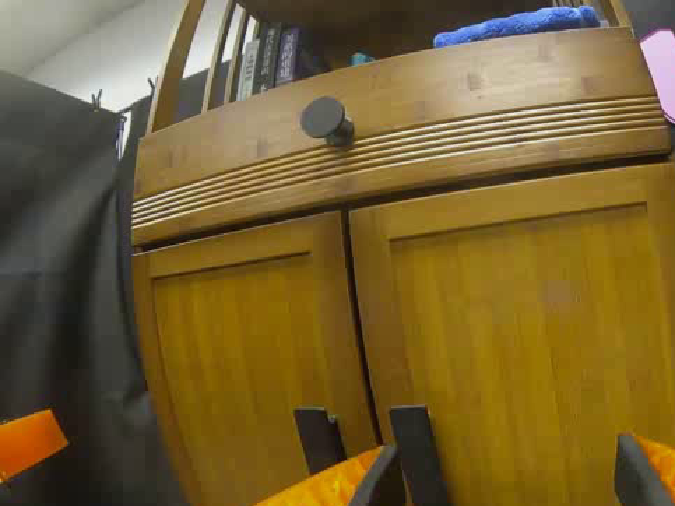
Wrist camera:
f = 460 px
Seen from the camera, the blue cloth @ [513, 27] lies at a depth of 0.369 metres.
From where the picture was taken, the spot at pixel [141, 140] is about 0.509 metres away.
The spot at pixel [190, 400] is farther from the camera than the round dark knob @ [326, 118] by 0.080 metres.
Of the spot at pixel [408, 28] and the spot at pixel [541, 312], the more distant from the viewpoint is the spot at pixel [408, 28].
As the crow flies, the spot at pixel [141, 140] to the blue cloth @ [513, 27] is 0.449 metres.
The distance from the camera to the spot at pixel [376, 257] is 0.363 metres.
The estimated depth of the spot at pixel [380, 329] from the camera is 0.356 metres.
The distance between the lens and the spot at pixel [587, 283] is 0.285 metres.
